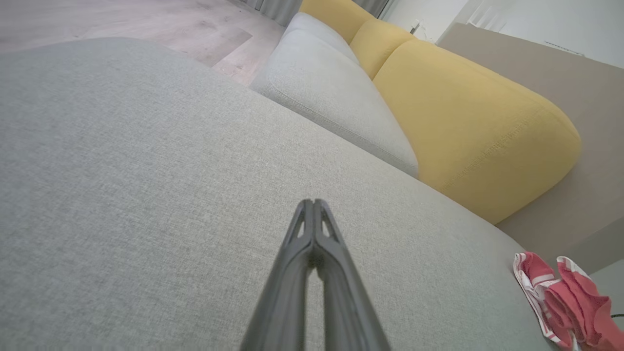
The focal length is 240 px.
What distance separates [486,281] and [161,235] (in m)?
0.42

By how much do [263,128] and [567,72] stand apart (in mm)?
1144

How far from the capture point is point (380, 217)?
31.5 cm

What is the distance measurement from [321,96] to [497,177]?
551 millimetres

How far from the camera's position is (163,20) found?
134.7 centimetres

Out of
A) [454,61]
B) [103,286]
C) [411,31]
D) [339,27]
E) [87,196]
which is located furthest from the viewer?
[339,27]

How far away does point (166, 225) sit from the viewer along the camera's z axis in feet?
0.57

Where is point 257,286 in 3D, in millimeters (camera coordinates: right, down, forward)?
(-41, 76, 179)

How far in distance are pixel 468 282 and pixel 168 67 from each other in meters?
0.51

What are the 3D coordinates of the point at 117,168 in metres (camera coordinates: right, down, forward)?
(-0.154, -0.014, 0.184)

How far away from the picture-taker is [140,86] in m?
0.27

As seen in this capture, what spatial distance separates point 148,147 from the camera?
0.21 meters

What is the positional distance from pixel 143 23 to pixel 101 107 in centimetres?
141.7

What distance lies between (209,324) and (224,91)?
31.7 cm

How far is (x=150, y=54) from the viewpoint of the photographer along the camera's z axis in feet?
1.12

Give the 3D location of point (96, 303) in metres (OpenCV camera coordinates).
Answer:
(-0.123, 0.067, 0.130)

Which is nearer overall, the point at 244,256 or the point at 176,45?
the point at 244,256

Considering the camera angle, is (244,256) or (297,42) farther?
(297,42)

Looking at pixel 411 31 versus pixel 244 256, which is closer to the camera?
pixel 244 256

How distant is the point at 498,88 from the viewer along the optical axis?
694 mm

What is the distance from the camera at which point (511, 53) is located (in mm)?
1055

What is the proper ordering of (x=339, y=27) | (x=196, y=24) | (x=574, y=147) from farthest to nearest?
(x=339, y=27) → (x=196, y=24) → (x=574, y=147)

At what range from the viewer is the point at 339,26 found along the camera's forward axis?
2457mm
